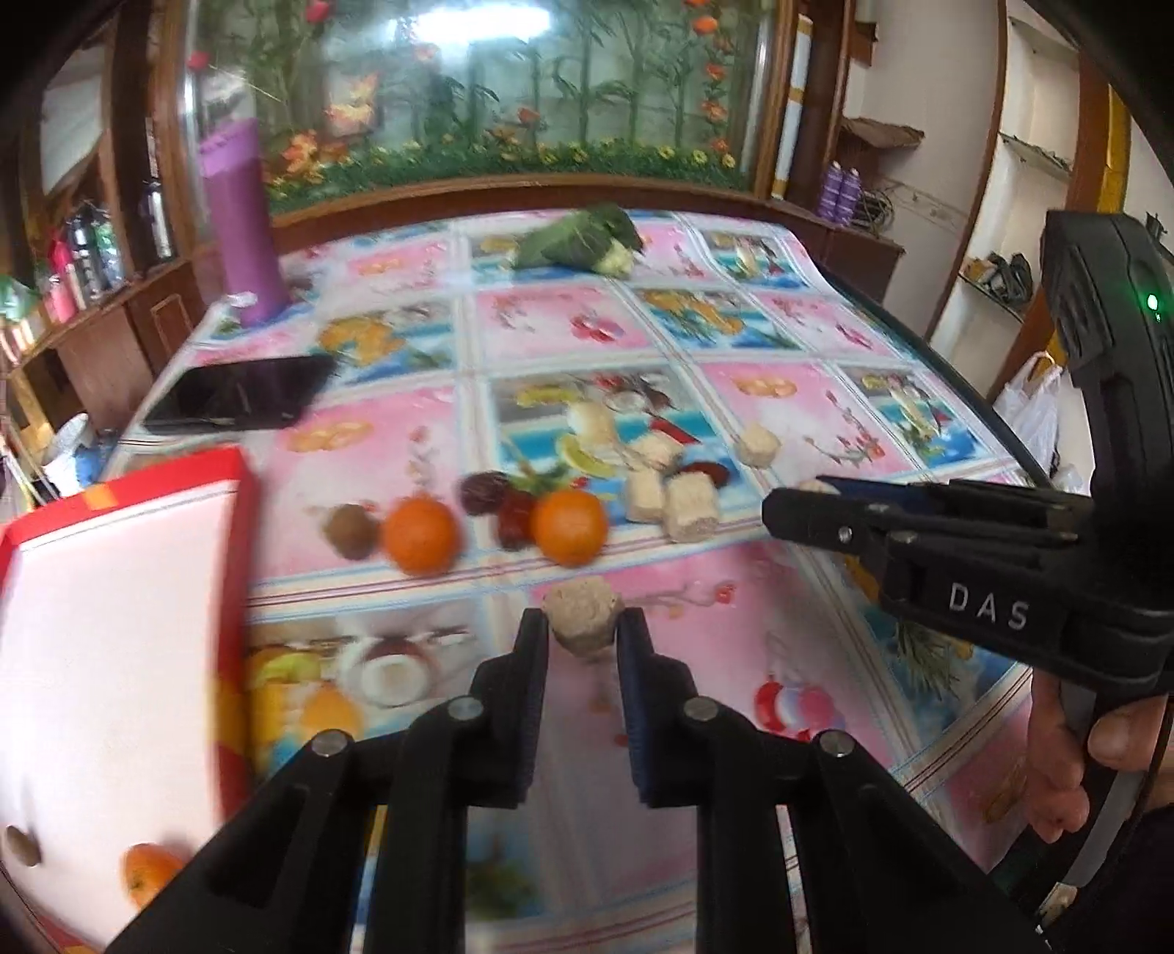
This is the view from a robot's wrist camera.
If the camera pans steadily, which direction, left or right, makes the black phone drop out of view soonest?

Right.

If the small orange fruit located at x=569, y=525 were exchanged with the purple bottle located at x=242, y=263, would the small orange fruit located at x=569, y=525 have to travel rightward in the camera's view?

No.

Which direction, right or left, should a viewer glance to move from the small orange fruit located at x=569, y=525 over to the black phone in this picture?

Left.

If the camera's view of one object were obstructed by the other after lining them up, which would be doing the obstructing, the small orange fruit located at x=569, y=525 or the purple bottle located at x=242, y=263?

The small orange fruit.

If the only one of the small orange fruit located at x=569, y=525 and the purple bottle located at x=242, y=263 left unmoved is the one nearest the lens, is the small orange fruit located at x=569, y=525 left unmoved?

Yes.

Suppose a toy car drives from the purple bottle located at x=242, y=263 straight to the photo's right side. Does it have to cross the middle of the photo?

Yes.

